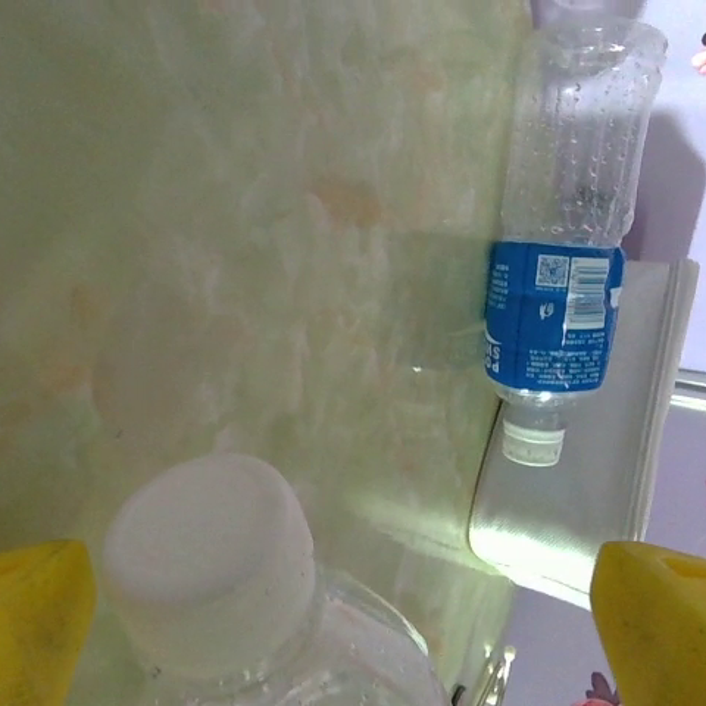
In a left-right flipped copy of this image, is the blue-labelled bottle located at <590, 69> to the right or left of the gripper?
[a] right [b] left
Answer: [b] left
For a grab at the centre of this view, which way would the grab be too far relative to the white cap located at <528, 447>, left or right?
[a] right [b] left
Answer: [b] left
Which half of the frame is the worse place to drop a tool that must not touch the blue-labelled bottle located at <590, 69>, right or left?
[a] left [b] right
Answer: [b] right
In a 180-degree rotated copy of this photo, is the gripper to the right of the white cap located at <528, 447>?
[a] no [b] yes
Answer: [b] yes
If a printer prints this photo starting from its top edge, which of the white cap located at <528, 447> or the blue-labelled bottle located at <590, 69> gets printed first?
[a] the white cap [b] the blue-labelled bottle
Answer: [b] the blue-labelled bottle
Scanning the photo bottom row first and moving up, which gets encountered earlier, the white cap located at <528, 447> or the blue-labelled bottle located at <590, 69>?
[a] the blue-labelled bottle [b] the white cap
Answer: [b] the white cap
